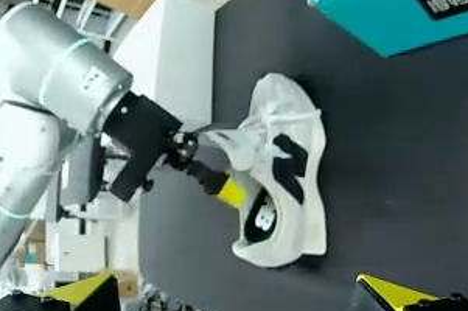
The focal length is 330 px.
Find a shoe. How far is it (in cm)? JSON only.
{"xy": [275, 148], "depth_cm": 42.2}
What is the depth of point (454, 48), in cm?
31.2
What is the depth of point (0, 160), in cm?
145.9
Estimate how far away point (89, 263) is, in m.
3.550
